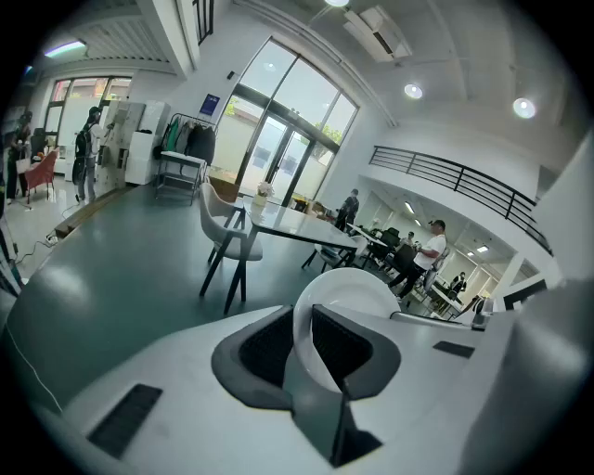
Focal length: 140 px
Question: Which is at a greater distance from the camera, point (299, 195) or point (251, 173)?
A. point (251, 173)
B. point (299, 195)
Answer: B.

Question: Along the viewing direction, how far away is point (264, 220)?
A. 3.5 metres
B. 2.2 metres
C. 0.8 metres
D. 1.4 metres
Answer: C.

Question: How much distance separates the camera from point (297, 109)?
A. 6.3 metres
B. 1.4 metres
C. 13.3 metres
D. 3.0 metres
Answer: D.

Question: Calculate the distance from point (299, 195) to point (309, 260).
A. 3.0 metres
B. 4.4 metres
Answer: A.

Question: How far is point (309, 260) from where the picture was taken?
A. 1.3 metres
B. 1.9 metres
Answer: B.

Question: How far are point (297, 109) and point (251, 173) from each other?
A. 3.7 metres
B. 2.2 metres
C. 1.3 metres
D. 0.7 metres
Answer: B.

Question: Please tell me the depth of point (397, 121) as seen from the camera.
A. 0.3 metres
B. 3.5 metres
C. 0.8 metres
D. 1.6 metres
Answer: B.

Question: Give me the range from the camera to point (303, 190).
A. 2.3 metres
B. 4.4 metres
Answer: B.

